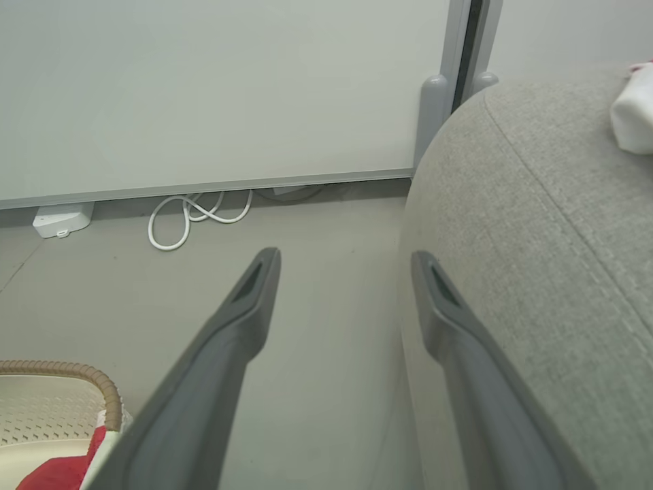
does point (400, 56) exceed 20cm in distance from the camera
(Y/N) Y
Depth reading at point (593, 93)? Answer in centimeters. 17.0cm
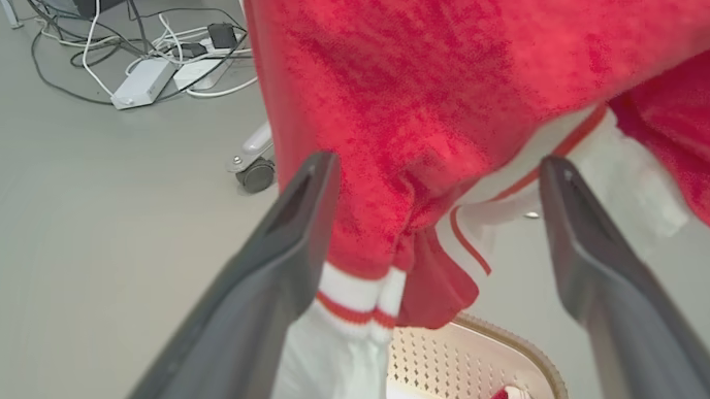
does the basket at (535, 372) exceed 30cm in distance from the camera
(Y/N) Y
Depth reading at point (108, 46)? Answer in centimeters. 153.7cm
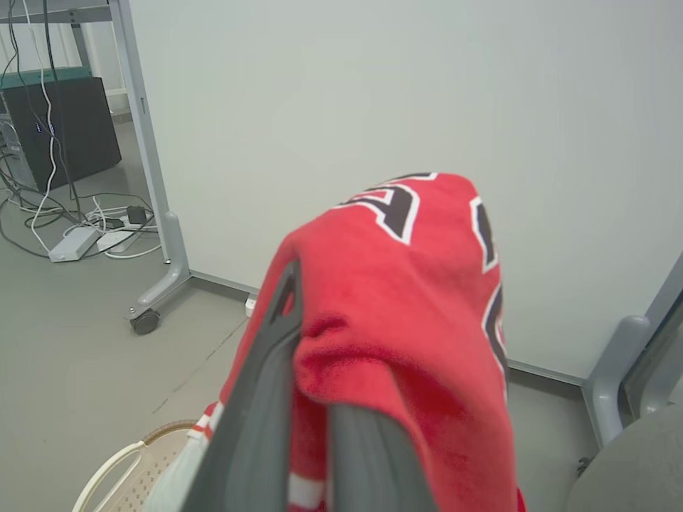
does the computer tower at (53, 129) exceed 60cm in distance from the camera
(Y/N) Y
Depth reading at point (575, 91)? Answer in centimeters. 46.6cm
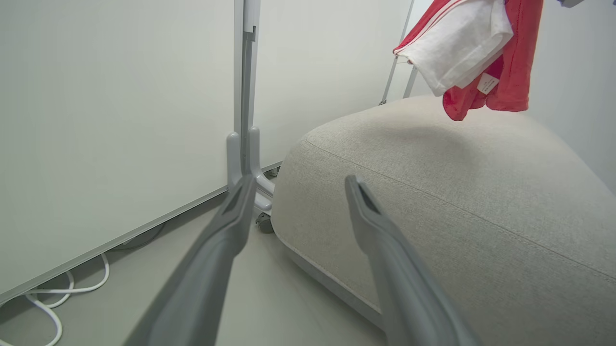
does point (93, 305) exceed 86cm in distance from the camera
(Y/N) N
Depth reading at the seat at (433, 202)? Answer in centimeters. 30.5cm
